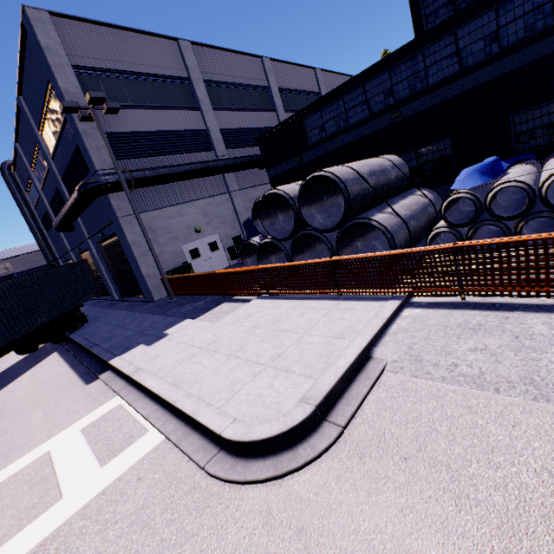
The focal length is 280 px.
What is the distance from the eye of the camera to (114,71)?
1548 cm

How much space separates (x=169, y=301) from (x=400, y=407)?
1342cm

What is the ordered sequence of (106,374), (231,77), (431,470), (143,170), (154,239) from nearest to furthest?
(431,470) → (106,374) → (143,170) → (154,239) → (231,77)

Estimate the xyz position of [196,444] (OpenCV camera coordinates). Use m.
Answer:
(-1.28, 2.65, 4.39)

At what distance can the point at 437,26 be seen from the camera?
430 inches

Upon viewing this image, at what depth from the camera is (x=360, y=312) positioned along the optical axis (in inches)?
258

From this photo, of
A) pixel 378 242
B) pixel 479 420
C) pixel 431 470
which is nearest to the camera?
pixel 431 470

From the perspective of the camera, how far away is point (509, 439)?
308 centimetres

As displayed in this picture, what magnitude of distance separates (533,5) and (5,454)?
19.8 meters

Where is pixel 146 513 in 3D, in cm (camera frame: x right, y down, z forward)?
(-169, 306, 359)

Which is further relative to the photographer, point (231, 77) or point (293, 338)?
point (231, 77)

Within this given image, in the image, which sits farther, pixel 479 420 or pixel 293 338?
pixel 293 338

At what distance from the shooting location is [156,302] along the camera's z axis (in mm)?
16272

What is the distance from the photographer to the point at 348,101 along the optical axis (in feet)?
47.1

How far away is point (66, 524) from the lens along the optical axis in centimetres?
382

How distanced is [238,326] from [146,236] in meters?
9.08

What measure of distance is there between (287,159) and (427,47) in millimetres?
8763

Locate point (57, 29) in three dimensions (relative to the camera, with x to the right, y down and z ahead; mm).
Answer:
(-10903, -12283, 13750)

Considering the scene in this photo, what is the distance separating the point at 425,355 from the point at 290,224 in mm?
8696

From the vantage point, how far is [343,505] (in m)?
2.97

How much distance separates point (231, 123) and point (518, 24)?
16624mm

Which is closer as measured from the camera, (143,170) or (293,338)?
(293,338)

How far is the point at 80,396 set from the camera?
297 inches
